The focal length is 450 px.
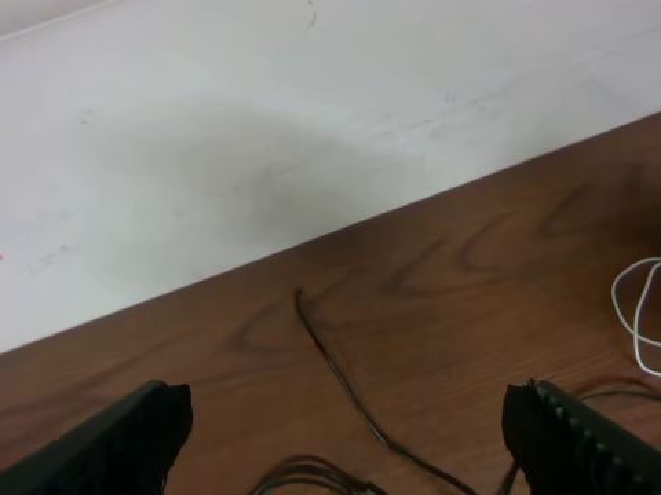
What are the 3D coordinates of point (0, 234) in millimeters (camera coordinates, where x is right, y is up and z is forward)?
(-313, 12, 434)

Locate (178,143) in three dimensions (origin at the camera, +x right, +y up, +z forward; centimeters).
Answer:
(-13.7, 9.4, 40.9)

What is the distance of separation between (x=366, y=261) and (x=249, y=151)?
210mm

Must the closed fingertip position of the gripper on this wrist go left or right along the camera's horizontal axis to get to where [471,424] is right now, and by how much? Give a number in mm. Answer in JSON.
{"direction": "right", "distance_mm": 143}

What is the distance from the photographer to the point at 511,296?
512 millimetres

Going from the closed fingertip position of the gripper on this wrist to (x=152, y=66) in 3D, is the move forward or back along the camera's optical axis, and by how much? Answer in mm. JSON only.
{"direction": "forward", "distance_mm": 248}

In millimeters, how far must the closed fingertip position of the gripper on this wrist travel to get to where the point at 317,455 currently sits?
414

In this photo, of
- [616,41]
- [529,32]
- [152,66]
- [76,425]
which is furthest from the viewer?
[76,425]

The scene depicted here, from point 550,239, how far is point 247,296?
0.384m

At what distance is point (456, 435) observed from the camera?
45.1cm

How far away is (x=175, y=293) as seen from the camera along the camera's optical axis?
595 mm

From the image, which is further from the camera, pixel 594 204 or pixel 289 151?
pixel 594 204

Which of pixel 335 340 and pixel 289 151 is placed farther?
pixel 335 340

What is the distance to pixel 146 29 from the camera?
32.0 cm

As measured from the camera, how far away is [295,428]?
48.3 cm

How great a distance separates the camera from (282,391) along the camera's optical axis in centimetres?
50.6

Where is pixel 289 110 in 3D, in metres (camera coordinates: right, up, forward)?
(-0.037, 0.127, 0.415)

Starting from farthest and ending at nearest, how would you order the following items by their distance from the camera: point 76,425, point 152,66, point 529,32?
1. point 76,425
2. point 529,32
3. point 152,66

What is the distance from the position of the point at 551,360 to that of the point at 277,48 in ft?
1.351

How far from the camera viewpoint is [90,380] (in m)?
0.555

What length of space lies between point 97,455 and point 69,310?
57.7 cm

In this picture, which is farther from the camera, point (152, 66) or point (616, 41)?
point (616, 41)

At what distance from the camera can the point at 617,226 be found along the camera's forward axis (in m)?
0.530

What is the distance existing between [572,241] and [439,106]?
23.7cm

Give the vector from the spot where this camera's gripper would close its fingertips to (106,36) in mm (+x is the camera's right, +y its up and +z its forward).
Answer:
(-158, 181, 220)

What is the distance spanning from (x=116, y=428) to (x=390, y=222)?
534 mm

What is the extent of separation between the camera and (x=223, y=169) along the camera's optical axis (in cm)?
45.0
